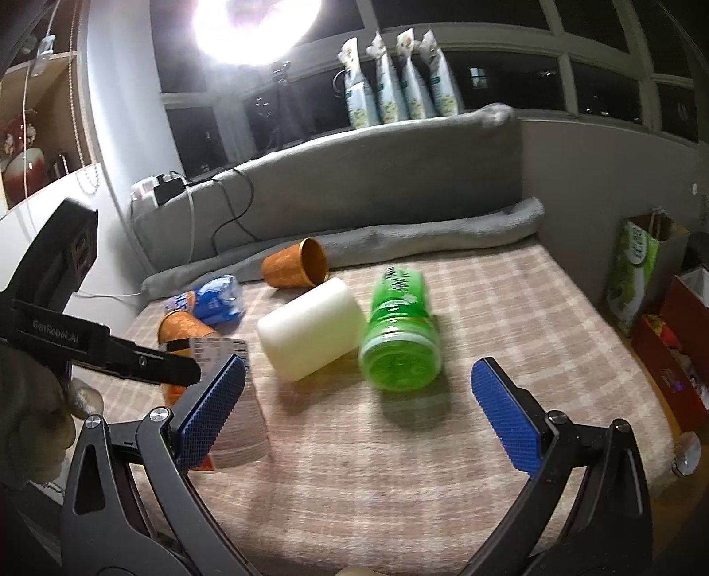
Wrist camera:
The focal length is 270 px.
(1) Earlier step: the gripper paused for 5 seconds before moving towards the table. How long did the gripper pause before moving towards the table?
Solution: 5 seconds
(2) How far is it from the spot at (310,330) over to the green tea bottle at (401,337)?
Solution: The green tea bottle at (401,337) lies at a distance from the spot at (310,330) of about 81 mm.
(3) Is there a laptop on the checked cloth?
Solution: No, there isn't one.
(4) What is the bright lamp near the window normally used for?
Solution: It is used to light up the room.
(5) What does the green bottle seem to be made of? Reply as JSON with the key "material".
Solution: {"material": "plastic"}
